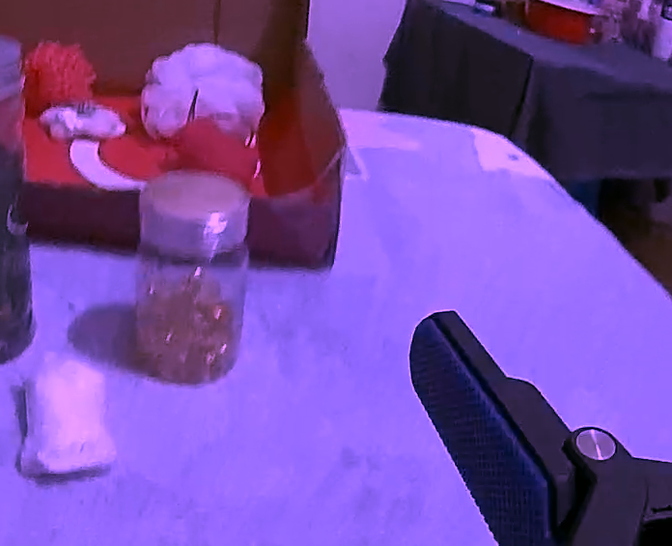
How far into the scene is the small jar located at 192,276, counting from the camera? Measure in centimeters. 21.2cm
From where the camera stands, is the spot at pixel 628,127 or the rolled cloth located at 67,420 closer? the rolled cloth located at 67,420
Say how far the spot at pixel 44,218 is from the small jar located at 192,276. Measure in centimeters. 12.4cm
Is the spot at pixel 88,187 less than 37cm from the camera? yes
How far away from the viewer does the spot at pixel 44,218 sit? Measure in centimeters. 28.2cm
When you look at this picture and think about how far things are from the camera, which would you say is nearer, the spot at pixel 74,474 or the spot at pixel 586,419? the spot at pixel 74,474
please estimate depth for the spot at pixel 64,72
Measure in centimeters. 41.9cm
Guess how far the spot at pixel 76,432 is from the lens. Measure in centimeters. 18.0cm
